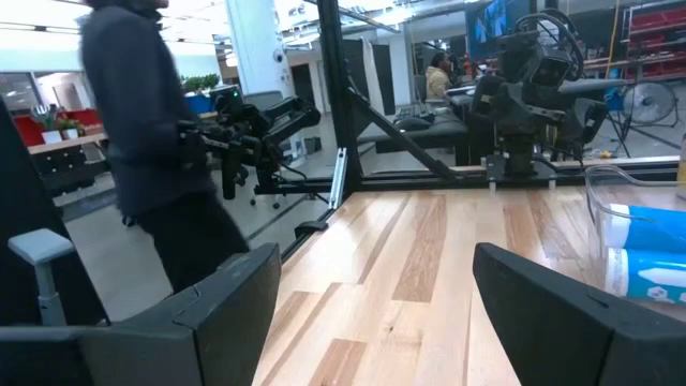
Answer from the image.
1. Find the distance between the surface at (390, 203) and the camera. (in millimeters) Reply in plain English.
721mm or so.
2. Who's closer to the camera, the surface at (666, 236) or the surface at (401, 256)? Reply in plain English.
Should be the surface at (666, 236).
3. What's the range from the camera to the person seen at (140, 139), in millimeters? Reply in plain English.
About 706mm.
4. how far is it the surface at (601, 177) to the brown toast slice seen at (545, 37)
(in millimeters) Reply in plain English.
This image doesn't seem to have a brown toast slice in it.
